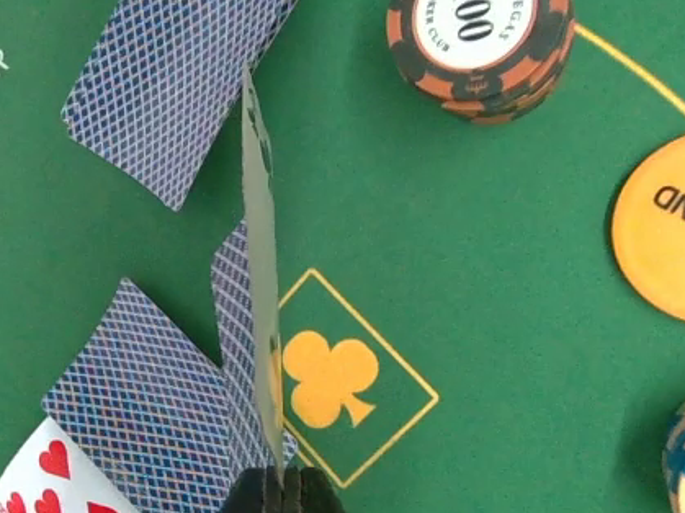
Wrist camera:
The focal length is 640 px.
nearer the camera? the spot at (62, 392) or the spot at (635, 95) -> the spot at (635, 95)
nearer the camera? the spot at (236, 505) or the green mat at (470, 273) -> the spot at (236, 505)
nearer the camera? the spot at (4, 291) or the spot at (450, 232) -> the spot at (450, 232)
Where along the depth axis is the face-down card at (144, 409), counting from the camera? -> roughly 21.5 centimetres
